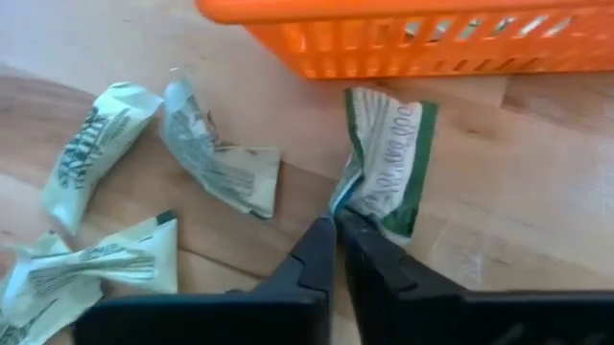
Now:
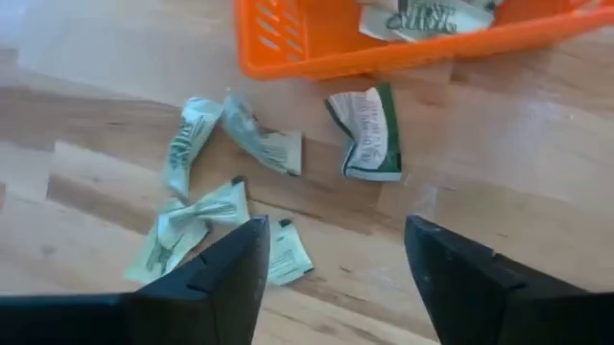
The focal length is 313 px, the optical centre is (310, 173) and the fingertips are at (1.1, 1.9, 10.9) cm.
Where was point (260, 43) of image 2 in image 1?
out of view
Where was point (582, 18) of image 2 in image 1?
out of view
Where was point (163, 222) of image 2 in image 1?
[19, 277]
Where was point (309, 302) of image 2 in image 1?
out of view
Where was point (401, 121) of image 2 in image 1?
[433, 155]
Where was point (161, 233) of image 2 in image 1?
[11, 296]
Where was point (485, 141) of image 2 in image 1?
[554, 195]
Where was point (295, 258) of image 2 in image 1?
out of view
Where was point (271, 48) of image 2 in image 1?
out of view
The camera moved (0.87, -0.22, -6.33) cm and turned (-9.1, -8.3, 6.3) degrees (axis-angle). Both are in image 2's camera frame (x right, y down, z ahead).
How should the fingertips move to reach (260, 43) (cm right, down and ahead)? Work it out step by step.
Same point in image 1: out of view, so can't triangulate
Depth ≈ 13.1 cm
Right of the camera = (x - centre x) · depth / focal length = (260 - 310) · 13.1 / 313 = -2.1 cm
Down from the camera = (y - centre y) · depth / focal length = (43 - 173) · 13.1 / 313 = -5.4 cm
Offset = (right, down, depth) - fingertips = (-2.1, -5.4, 13.1) - (1.1, 1.9, 10.9) = (-3.2, -7.3, 2.2) cm
Between the fingers? no
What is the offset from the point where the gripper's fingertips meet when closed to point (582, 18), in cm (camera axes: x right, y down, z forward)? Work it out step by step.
Same point in image 1: out of view, so can't triangulate
Depth ≈ 9.5 cm
Right of the camera = (x - centre x) · depth / focal length = (582 - 310) · 9.5 / 313 = 8.3 cm
Down from the camera = (y - centre y) · depth / focal length = (18 - 173) · 9.5 / 313 = -4.7 cm
Offset = (right, down, depth) - fingertips = (8.3, -4.7, 9.5) - (1.1, 1.9, 10.9) = (7.2, -6.6, -1.4) cm
Between the fingers? no
